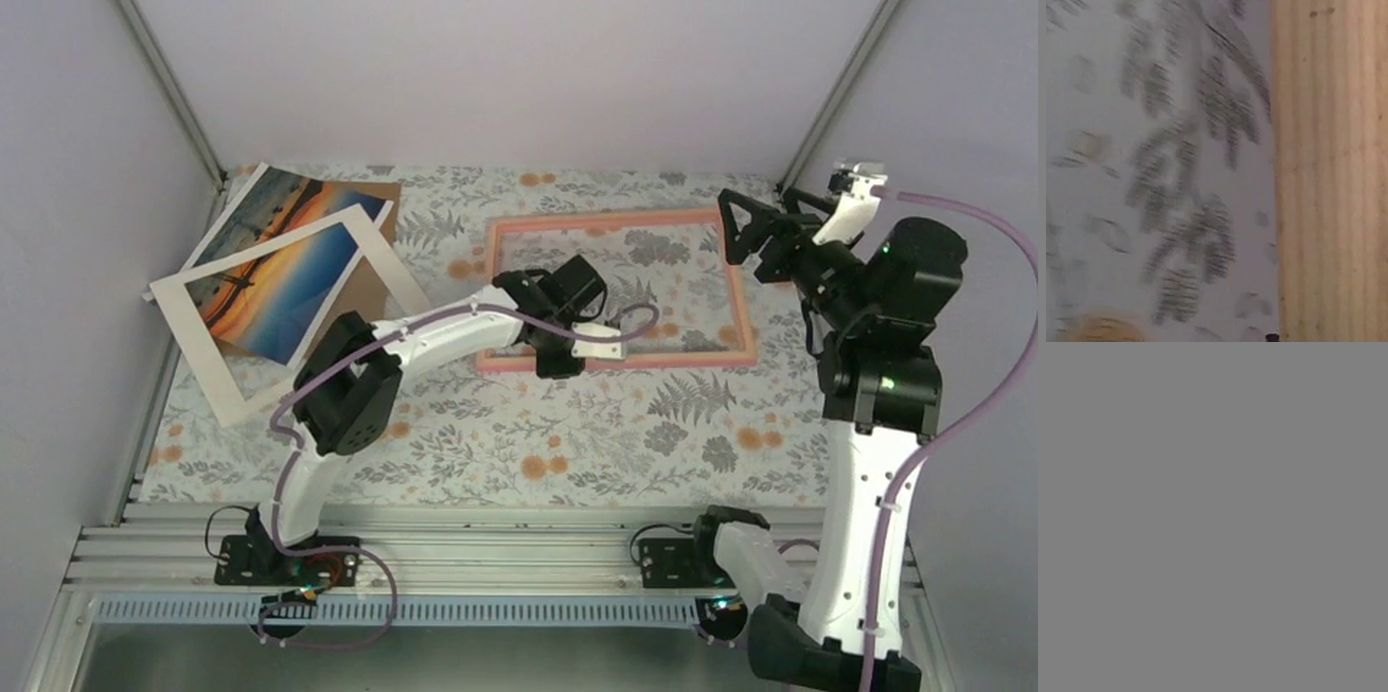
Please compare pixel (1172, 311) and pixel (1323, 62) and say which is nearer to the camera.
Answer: Pixel (1323, 62)
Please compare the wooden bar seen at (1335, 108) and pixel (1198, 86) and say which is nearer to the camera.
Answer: The wooden bar seen at (1335, 108)
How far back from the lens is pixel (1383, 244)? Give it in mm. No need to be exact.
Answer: ~79mm
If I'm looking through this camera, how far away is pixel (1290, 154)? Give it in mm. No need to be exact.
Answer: ~79mm
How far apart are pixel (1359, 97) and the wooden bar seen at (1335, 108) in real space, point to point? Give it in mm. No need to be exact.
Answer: ~3mm
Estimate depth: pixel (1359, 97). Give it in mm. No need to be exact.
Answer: ~76mm
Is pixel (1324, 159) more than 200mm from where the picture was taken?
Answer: No
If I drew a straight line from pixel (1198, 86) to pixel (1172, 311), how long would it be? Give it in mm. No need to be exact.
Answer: ~54mm
